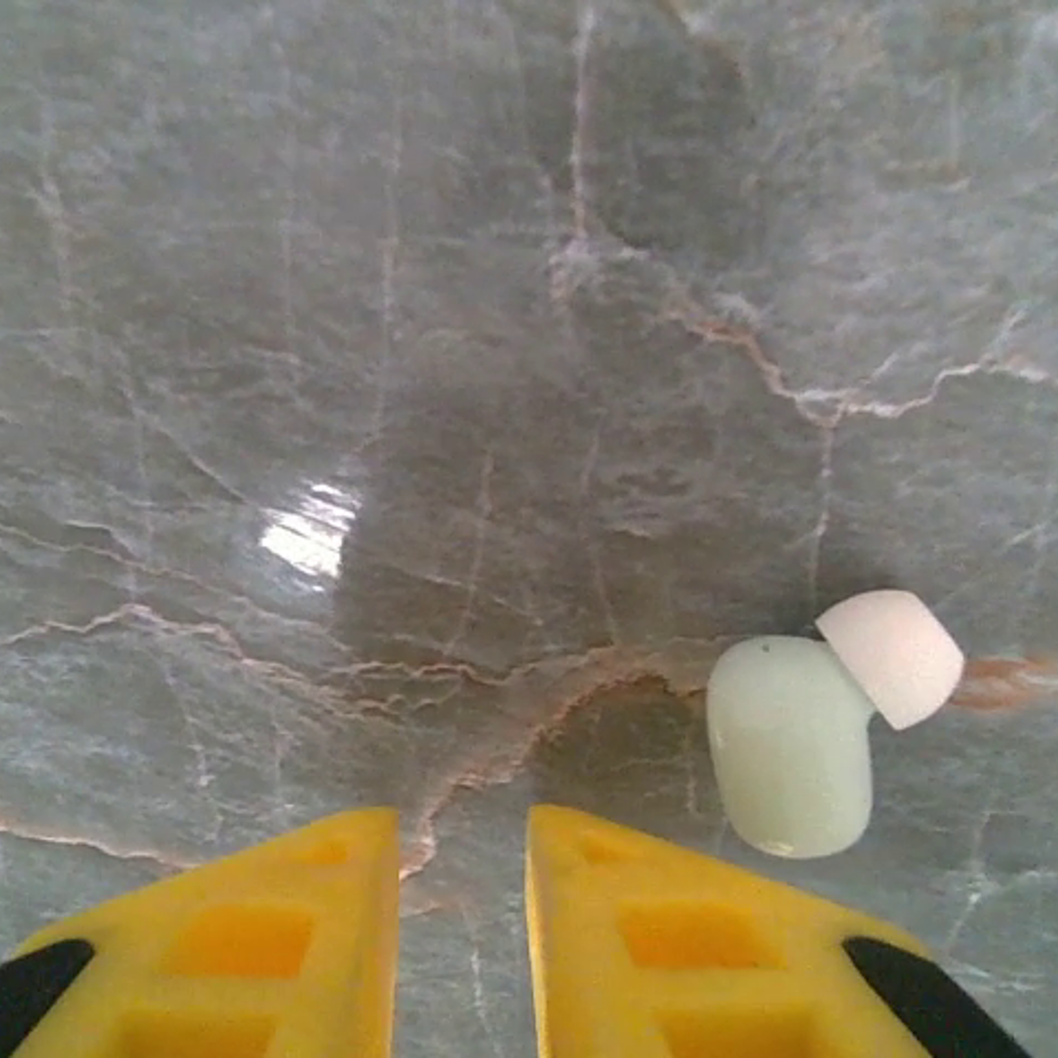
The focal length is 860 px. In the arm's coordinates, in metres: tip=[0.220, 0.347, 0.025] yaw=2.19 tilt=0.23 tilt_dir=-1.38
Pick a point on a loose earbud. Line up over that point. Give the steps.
Loose earbud: at (787, 746)
Spot straight below the gripper: (476, 804)
Offset right in the image ≈ 0.031 m
Offset up in the image ≈ 0.019 m
Image right, in the arm's axes = (cos(yaw), sin(yaw)) = (cos(2.19), sin(2.19)) = (-0.580, 0.814)
Image up, in the arm's axes = (-sin(yaw), cos(yaw)) = (-0.814, -0.580)
Move = offset right * image right + offset up * image up = 0.031 * (-0.580, 0.814) + 0.019 * (-0.814, -0.580) = (-0.033, 0.014) m
New position = tip + move = (0.220, 0.347) + (-0.033, 0.014) = (0.187, 0.361) m
Distance to move = sqrt((-0.033)^2 + 0.014^2) = 0.036 m
Lined up before moving (within 0.02 m)? 0.036 >= 0.02, so no
